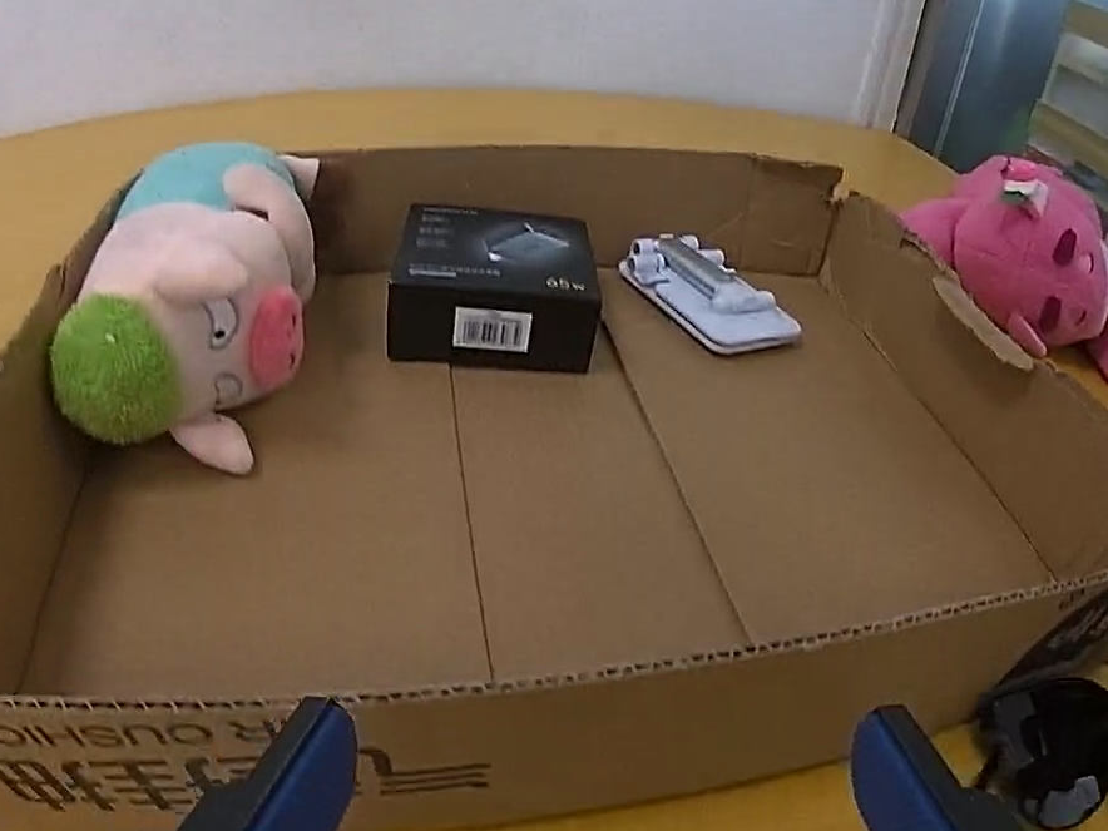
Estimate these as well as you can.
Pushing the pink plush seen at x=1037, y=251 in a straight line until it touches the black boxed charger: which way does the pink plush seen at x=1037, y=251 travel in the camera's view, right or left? left
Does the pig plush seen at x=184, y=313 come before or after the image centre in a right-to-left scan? after
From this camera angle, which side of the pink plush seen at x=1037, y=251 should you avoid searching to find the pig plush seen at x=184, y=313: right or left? right
